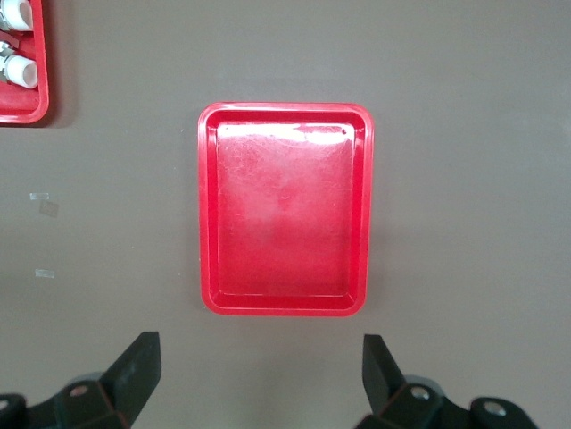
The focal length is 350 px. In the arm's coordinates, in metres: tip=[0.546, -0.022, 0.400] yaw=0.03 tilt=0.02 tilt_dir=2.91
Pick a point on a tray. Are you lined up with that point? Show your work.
Tray: at (284, 210)
Where the gripper would land: (283, 225)
Offset right in the picture ≈ 0.002 m
Offset up in the picture ≈ 0.024 m
Picture right, in the arm's axes = (cos(yaw), sin(yaw)) = (cos(0.03), sin(0.03)) = (1.000, 0.030)
Picture up, in the arm's axes = (-sin(yaw), cos(yaw)) = (-0.030, 1.000)
Move = offset right × picture right + offset up × picture up = 0.002 × (1.000, 0.030) + 0.024 × (-0.030, 1.000) = (0.001, 0.024) m
New position = tip + move = (0.546, -0.022) + (0.001, 0.024) = (0.547, 0.002) m
Distance to move = √(0.001² + 0.024²) = 0.024 m
Lined up (within 0.02 m)? 0.024 ≥ 0.02, so no
